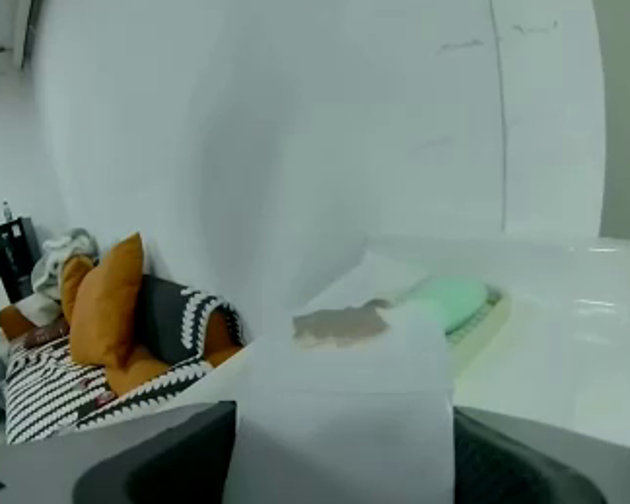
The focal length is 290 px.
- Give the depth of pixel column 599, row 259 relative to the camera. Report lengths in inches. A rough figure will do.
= 8
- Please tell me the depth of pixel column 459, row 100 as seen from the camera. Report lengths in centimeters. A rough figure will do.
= 25
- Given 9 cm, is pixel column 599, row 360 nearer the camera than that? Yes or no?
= no
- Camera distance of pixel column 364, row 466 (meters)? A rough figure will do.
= 0.08
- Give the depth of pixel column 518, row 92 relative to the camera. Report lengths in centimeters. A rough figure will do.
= 22
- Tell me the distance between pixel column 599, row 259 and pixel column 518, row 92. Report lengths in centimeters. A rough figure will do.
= 17
